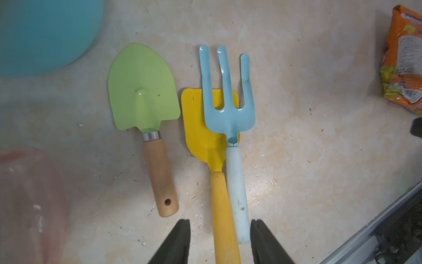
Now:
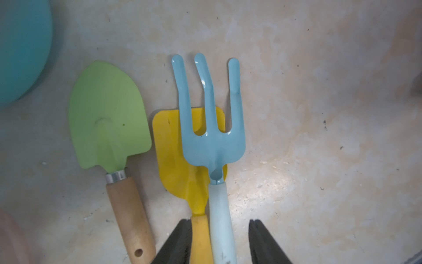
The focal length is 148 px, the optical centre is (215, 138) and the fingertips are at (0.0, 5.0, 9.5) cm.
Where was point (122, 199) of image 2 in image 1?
[156, 155]
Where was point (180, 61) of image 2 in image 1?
[206, 50]
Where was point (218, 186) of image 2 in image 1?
[235, 148]
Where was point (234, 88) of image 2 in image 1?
[245, 77]
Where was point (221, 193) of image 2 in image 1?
[237, 153]
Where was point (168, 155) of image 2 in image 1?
[192, 124]
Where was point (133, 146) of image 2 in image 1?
[166, 113]
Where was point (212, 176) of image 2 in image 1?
[229, 141]
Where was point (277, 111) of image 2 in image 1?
[276, 98]
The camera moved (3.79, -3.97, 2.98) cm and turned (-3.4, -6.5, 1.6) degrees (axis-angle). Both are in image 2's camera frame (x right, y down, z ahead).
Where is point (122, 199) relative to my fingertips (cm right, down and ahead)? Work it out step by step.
Match in image 1: (156, 155)
Lens distortion: small
Corrected for the turn = (156, 155) rotated by (3.4, 6.5, -1.6) degrees = (175, 147)
Disparity in x = 175 − 122 = 53 px
Pixels from centre = 175 − 215 = -40 px
Depth = (focal length × move right − pixels from centre × move ahead) / disparity = (148 × 3.79 − (-40) × 2.98) / 53 = (560.92 − (-119.2)) / 53 = 680.12 / 53 = 12.8 cm
Right of the camera ≈ -8.1 cm
Down from the camera ≈ 5.0 cm
From the fingertips = (right, down, depth) − fingertips = (-8.1, 5.0, 12.8) − (0.0, 5.0, 9.5) = (-8.1, 0.0, 3.3) cm
Between the fingers? no
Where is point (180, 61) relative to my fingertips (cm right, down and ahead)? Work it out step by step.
Match in image 1: (206, 50)
Lens distortion: small
Corrected for the turn = (206, 50) rotated by (3.4, 6.5, -1.6) degrees = (220, 38)
Disparity in x = 220 − 180 = 40 px
Pixels from centre = 220 − 215 = 5 px
Depth = (focal length × move right − pixels from centre × move ahead) / disparity = (148 × 3.79 − 5 × 2.98) / 40 = (560.92 − 14.9) / 40 = 546.02 / 40 = 13.7 cm
Right of the camera ≈ -3.2 cm
Down from the camera ≈ -6.7 cm
From the fingertips = (right, down, depth) − fingertips = (-3.2, -6.7, 13.7) − (0.0, 5.0, 9.5) = (-3.2, -11.7, 4.2) cm
Between the fingers? no
